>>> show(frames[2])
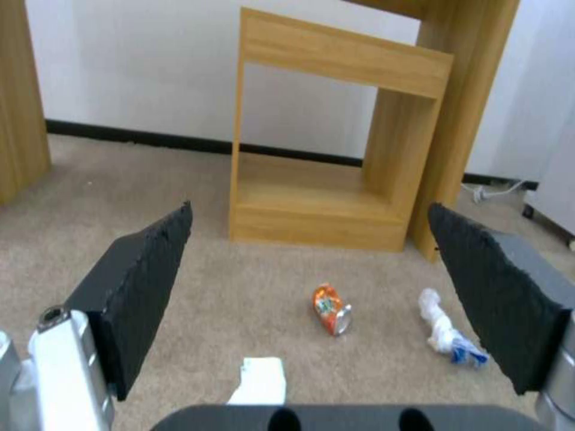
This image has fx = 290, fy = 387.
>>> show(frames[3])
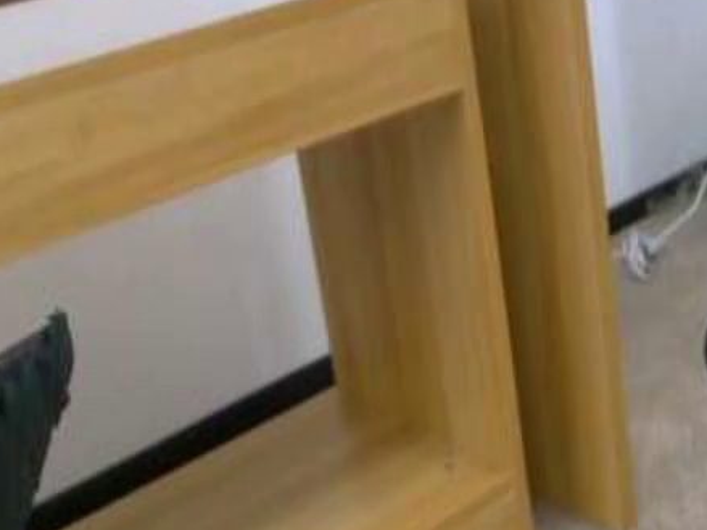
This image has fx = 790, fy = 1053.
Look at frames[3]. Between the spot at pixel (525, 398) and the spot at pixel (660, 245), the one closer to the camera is the spot at pixel (525, 398).
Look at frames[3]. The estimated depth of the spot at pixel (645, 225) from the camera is 175.7 centimetres.
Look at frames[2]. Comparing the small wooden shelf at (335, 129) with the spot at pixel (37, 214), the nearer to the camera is the spot at pixel (37, 214).
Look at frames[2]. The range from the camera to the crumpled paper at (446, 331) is 65.6 centimetres.
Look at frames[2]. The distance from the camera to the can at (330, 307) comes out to 67.9 centimetres.
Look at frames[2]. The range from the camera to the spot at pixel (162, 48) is 120.0 centimetres.
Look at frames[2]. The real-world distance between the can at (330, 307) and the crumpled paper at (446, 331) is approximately 26.4 centimetres.
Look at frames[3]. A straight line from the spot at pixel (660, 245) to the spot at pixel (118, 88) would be 127.9 centimetres long.
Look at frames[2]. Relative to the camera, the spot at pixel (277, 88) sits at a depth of 131.3 centimetres.
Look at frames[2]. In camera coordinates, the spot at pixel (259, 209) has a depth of 85.5 centimetres.
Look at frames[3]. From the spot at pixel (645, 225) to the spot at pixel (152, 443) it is 113.7 centimetres.
